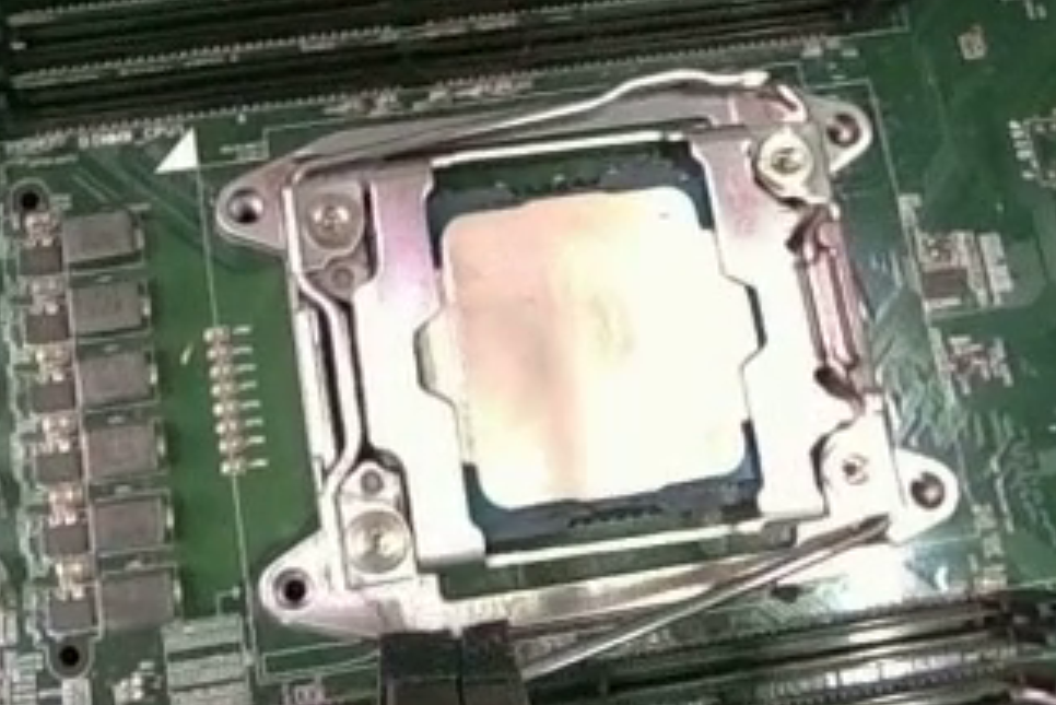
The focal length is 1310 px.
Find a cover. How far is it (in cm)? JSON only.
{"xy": [352, 336], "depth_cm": 18.9}
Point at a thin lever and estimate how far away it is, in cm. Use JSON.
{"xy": [732, 595], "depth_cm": 18.4}
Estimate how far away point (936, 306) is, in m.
0.198
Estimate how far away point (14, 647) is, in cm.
18.1
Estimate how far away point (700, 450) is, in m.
0.184
